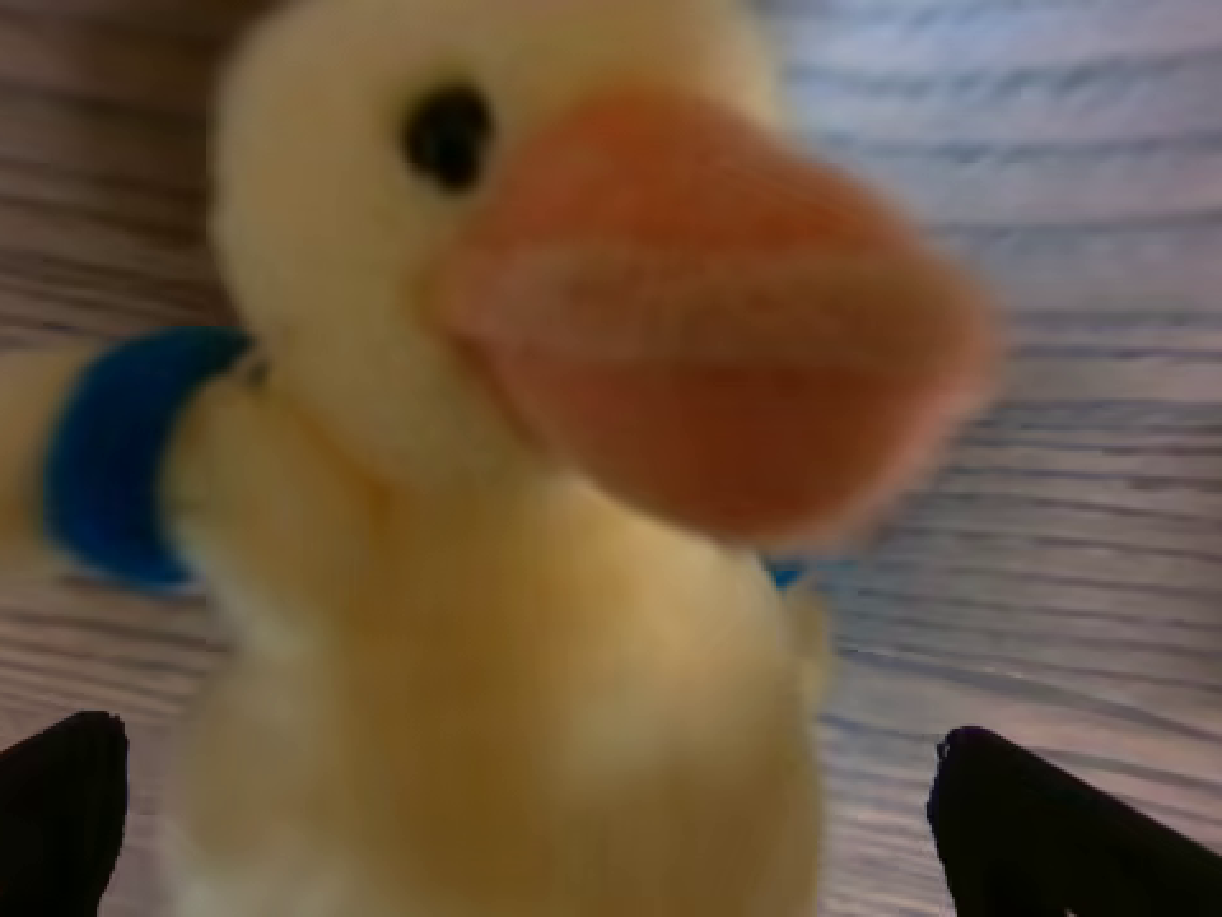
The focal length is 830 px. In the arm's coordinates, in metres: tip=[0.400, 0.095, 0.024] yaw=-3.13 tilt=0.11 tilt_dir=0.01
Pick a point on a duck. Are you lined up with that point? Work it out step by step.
Duck: at (533, 459)
Spot straight below the gripper: (552, 583)
Offset right in the picture ≈ 0.003 m
Offset up in the picture ≈ 0.044 m
Picture right, in the arm's axes = (cos(yaw), sin(yaw)) = (cos(-3.13), sin(-3.13)) = (-1.000, -0.012)
Picture up, in the arm's axes = (-sin(yaw), cos(yaw)) = (0.012, -1.000)
Move = offset right * picture right + offset up * picture up = 0.003 * (-1.000, -0.012) + 0.044 * (0.012, -1.000) = (-0.002, -0.044) m
Target = tip + move = (0.400, 0.095) + (-0.002, -0.044) = (0.398, 0.051) m
Length of the move = sqrt((-0.002)^2 + (-0.044)^2) = 0.044 m
Lined up (within 0.02 m)? 0.044 >= 0.02, so no
